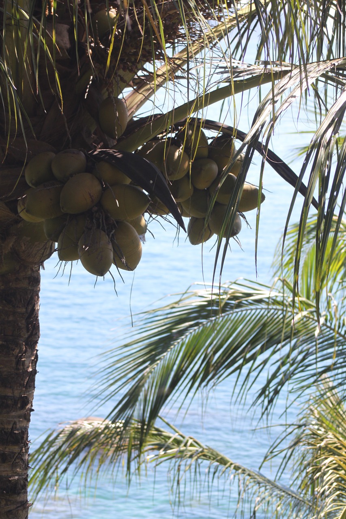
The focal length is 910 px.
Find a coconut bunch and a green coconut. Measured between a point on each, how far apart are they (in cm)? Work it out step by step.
Coconut bunch: pixel (85, 211), depth ≈ 385.9 cm
Green coconut: pixel (126, 246), depth ≈ 396.9 cm
Gap in the image plane ≈ 22.5 cm
Depth gap = 396.9 - 385.9 = 11.0 cm
Total distance = √(gap in the image plane² + depth gap²) = √(22.5² + 11.0²) = 25.0 cm
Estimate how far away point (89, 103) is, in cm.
426.0
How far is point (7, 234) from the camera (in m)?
4.584
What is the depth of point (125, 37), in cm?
423.9
